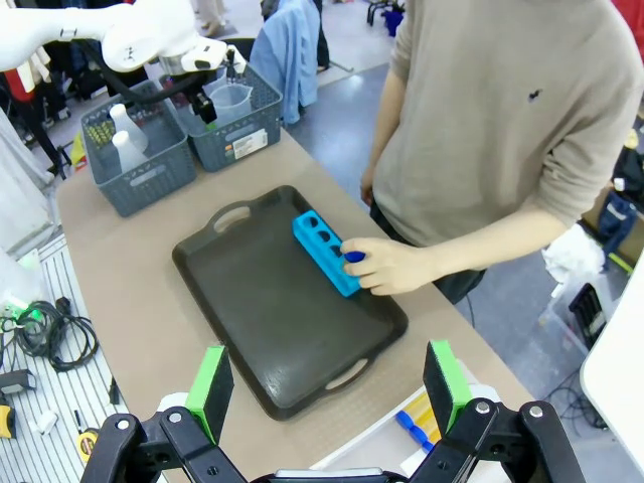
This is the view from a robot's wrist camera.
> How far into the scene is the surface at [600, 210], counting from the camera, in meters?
1.664 meters.
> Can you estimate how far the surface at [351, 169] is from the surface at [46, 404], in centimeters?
181.7 centimeters.
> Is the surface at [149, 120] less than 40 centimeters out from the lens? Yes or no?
No.
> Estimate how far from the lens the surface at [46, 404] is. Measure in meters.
0.641 meters.
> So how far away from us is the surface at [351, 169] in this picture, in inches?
80.1 inches.
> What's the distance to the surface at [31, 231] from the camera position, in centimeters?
166.3 centimeters.
